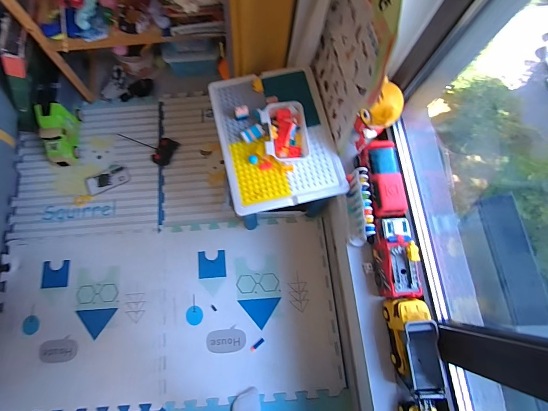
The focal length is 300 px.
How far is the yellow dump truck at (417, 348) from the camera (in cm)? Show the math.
Edges: (406, 298), (425, 398)
True size: about 23.4 cm
Apparent size = sqrt((425 - 406)^2 + (398 - 298)^2) = 102 px
Distance = focal length * true size / apparent size = 300 * 23.4 / 102 = 68.8 cm
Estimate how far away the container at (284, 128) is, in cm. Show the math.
Edges: (280, 102), (290, 161)
True size: about 16.2 cm
Apparent size = sqrt((290 - 280)^2 + (161 - 102)^2) = 60 px
Distance = focal length * true size / apparent size = 300 * 16.2 / 60 = 81.0 cm
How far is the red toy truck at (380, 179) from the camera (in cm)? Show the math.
Edges: (373, 141), (394, 217)
True size: about 20.3 cm
Apparent size = sqrt((394 - 373)^2 + (217 - 141)^2) = 79 px
Distance = focal length * true size / apparent size = 300 * 20.3 / 79 = 77.1 cm
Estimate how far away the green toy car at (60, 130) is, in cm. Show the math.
Edges: (54, 102), (65, 166)
True size: about 25.0 cm
Apparent size = sqrt((65 - 54)^2 + (166 - 102)^2) = 65 px
Distance = focal length * true size / apparent size = 300 * 25.0 / 65 = 115.4 cm
